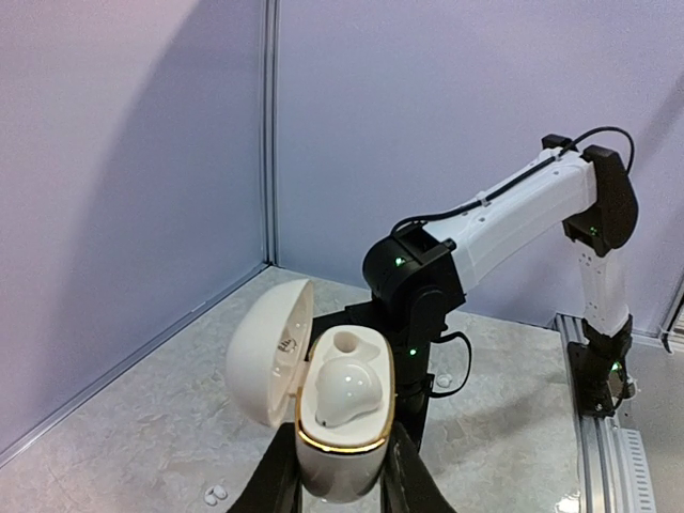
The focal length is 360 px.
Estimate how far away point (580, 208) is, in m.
0.304
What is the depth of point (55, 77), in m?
0.345
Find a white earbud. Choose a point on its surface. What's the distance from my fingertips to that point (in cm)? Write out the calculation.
Where the fingertips would meet: at (340, 440), depth ≈ 9.3 cm
White earbud: at (347, 385), depth ≈ 7.4 cm
Ahead = object depth − fingertip depth = 7.4 − 9.3 = -1.9 cm
Right of the fingertips ≈ 0.1 cm
Down from the fingertips ≈ -2.4 cm
Total distance = √(ahead² + right² + down²) = √((-1.9)² + 0.1² + (-2.4)²) = 3.1 cm
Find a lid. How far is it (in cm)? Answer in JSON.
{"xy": [267, 350], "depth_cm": 7.8}
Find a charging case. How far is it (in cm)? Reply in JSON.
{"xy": [340, 459], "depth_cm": 6.7}
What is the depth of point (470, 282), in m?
0.297
